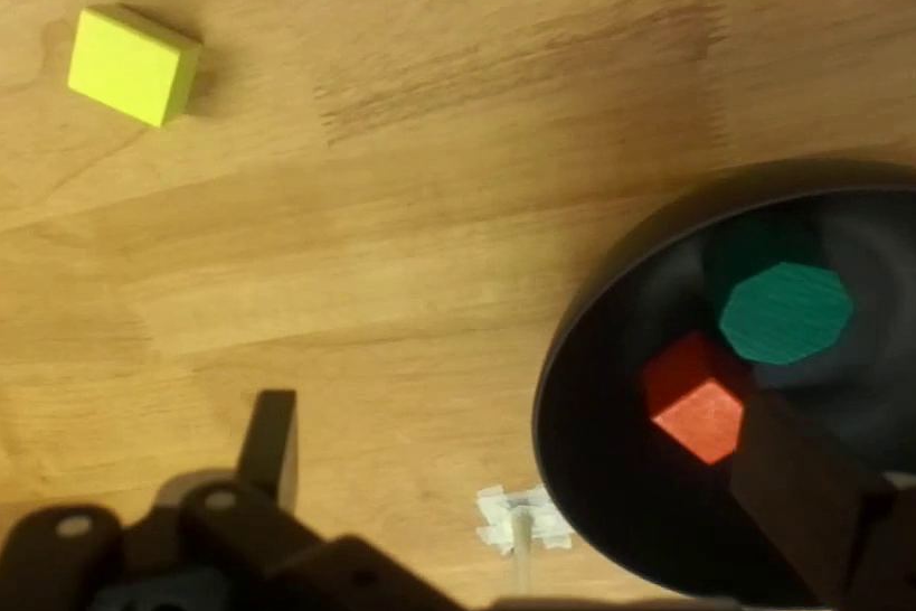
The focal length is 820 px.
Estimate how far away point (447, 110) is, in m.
0.289
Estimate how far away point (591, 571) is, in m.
0.407
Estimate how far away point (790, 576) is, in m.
0.306
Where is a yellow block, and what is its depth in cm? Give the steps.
Pixel: (132, 68)
Edge pixels: (74, 38), (192, 91)
Span in pixels = √((192 - 74)² + (91 - 38)²) = 129 px
True span ≈ 4.2 cm
Distance = focal length × true span / span in pixels = 820 × 4.2 / 129 = 26.7 cm
